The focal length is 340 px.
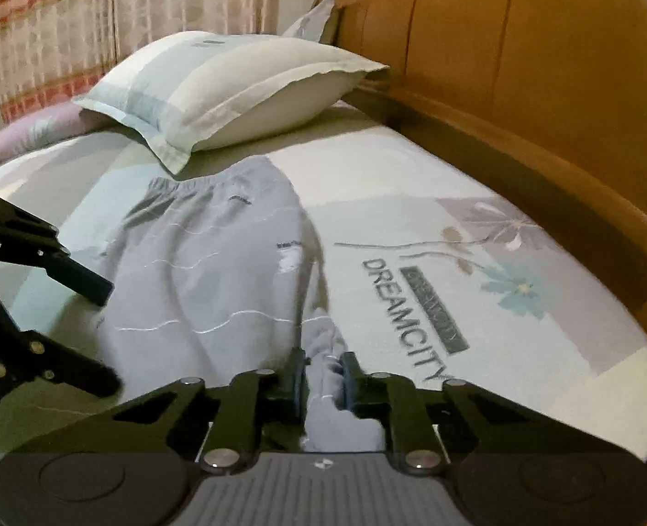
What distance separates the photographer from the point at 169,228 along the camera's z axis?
221 millimetres

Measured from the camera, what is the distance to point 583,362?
0.539ft

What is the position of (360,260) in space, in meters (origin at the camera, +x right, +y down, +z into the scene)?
(0.027, -0.002, 0.250)

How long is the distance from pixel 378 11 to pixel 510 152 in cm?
58.8

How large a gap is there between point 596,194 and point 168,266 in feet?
1.147

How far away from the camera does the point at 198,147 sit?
0.417 meters

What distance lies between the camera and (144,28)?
1.845 meters

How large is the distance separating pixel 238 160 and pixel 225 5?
2476mm

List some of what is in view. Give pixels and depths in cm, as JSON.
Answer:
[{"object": "grey trousers", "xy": [207, 268], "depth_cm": 18.9}]

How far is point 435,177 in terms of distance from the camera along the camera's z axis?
0.400 meters

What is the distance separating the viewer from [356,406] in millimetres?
89

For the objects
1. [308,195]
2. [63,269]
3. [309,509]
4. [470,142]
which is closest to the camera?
[309,509]

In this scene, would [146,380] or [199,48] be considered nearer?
[146,380]

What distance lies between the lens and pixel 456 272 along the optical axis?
0.782 ft

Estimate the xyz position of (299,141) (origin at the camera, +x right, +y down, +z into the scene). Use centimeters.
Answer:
(-3.7, -19.0, 50.6)

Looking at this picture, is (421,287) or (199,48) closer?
(421,287)

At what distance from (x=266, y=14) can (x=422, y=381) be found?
112.73 inches

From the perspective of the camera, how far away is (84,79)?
1.827 m
